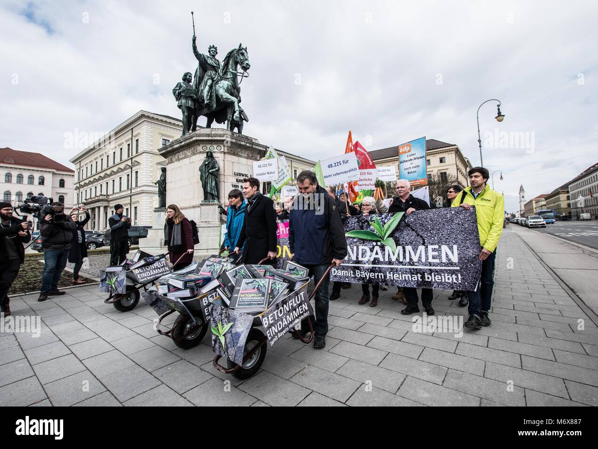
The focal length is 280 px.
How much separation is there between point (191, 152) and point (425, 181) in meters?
8.91

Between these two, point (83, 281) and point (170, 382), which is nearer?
point (170, 382)

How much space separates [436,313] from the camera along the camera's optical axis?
4.25 metres

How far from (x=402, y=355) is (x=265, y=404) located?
1513mm

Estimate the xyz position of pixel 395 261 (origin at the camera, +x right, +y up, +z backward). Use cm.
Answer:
(154, -59, -439)

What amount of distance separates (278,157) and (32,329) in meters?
6.04

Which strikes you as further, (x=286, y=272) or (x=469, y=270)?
(x=469, y=270)

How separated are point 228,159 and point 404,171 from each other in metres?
6.62

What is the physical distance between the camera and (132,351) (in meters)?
3.12

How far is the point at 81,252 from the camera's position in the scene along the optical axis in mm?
7570

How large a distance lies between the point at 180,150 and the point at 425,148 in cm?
945

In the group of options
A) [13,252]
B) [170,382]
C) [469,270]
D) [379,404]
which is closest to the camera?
[379,404]

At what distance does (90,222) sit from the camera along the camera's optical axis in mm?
54851

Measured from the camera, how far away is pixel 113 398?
2252mm

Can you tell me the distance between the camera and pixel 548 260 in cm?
954

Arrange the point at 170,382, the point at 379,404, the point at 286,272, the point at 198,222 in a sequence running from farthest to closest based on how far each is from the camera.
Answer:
the point at 198,222
the point at 286,272
the point at 170,382
the point at 379,404

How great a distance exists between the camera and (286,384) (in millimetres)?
2400

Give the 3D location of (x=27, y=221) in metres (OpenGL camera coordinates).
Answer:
(-4.44, 0.05, -4.50)

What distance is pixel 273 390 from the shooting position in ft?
7.62

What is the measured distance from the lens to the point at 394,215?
14.7 feet

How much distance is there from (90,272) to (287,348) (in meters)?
9.21

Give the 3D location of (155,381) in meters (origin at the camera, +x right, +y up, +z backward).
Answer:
(-1.29, -1.41, -2.48)

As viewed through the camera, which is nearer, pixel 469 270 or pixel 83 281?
pixel 469 270
